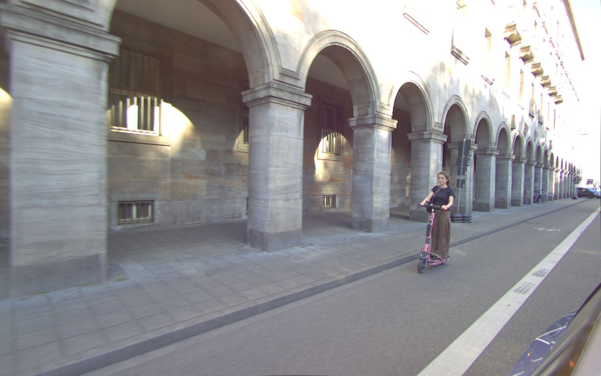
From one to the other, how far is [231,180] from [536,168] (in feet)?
82.2

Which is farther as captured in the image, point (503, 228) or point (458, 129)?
point (458, 129)

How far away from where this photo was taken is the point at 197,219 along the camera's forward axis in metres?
8.59

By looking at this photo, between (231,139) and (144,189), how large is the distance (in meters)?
2.81

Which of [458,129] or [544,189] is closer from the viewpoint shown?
[458,129]

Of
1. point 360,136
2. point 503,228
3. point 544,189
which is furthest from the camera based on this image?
point 544,189

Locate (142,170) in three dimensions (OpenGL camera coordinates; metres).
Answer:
(-3.76, 0.32, -7.58)

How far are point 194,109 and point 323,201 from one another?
6170mm

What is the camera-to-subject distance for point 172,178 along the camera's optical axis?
8091 mm

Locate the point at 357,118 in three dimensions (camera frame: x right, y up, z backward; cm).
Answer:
(170, 177, -866)

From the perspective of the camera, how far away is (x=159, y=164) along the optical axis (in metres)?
7.86

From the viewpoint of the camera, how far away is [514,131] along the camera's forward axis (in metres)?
18.7

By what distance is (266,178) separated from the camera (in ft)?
19.7

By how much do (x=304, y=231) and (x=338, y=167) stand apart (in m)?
5.35

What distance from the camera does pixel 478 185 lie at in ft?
54.0

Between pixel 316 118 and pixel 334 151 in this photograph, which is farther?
pixel 334 151

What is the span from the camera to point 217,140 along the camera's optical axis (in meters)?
8.95

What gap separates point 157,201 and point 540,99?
28171 millimetres

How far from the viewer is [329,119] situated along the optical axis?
13.1m

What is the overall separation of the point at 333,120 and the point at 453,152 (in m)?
5.75

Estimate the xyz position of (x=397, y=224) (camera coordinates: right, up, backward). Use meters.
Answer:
(3.22, -1.23, -9.95)

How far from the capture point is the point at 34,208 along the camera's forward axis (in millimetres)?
3565

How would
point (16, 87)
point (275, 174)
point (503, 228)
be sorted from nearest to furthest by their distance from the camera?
point (16, 87)
point (275, 174)
point (503, 228)
